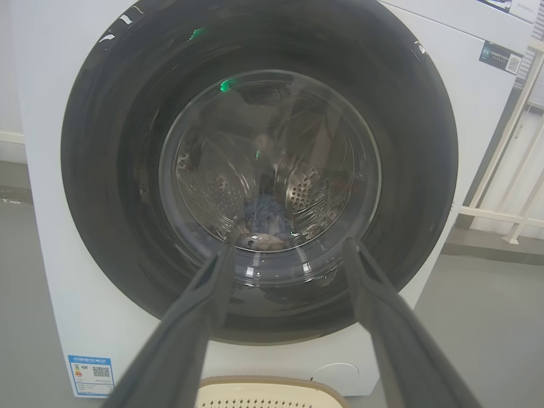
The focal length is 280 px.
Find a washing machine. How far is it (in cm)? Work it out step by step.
Pixel: (280, 122)
Edges: (33, 198), (463, 198)
Apparent span = 463 - 33 = 430 px
Real span ≈ 59.0 cm
Distance from the camera = focal length × real span / apparent span = 280 × 59.0 / 430 = 38.4 cm
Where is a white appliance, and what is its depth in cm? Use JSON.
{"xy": [106, 326], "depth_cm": 41.8}
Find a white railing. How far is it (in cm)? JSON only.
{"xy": [537, 213], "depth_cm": 152.7}
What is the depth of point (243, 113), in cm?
34.1
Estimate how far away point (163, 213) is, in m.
0.365
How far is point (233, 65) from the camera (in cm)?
29.5
